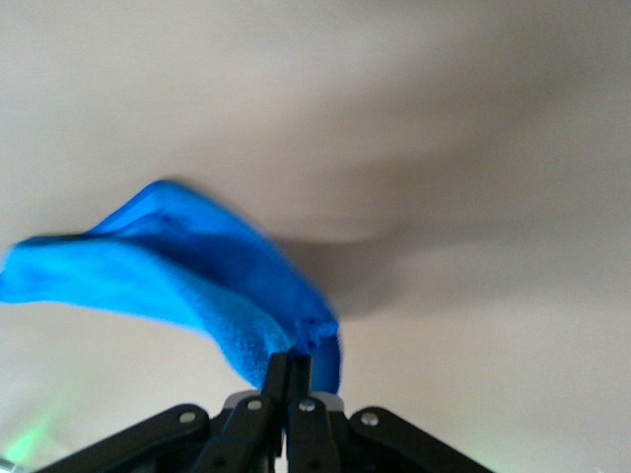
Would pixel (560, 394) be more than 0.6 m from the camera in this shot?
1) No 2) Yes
1
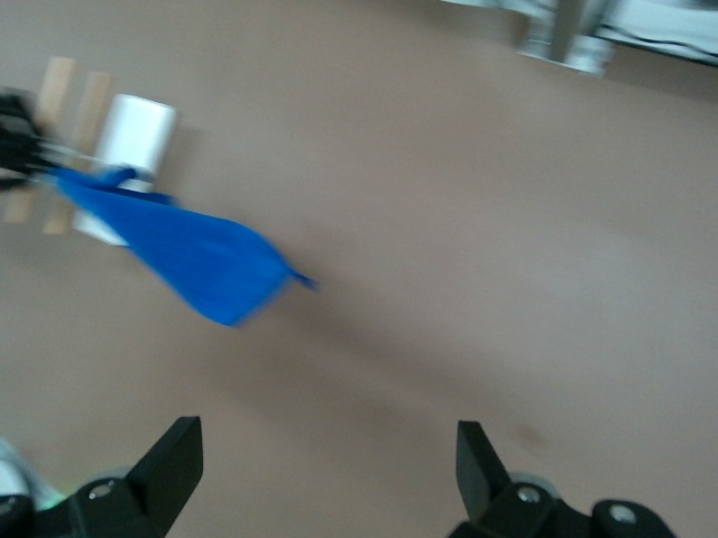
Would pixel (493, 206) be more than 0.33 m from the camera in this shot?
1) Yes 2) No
1
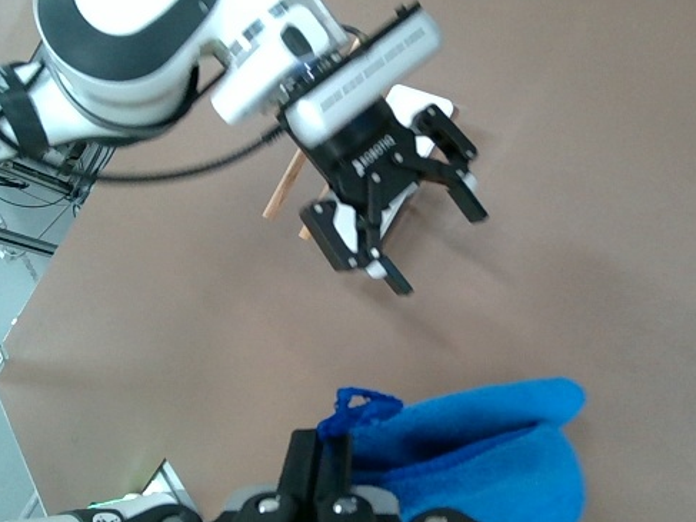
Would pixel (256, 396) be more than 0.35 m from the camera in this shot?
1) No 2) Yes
2
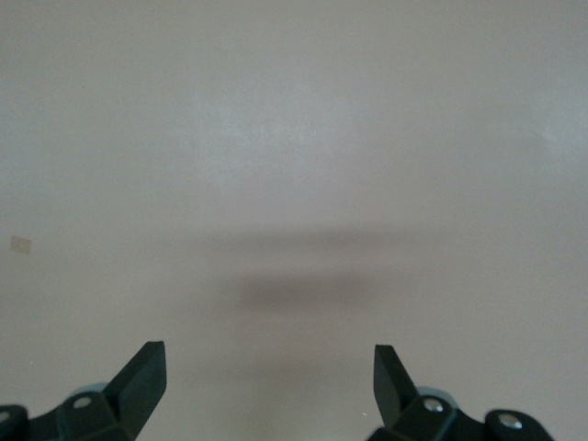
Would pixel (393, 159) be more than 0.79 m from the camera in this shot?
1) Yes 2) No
2
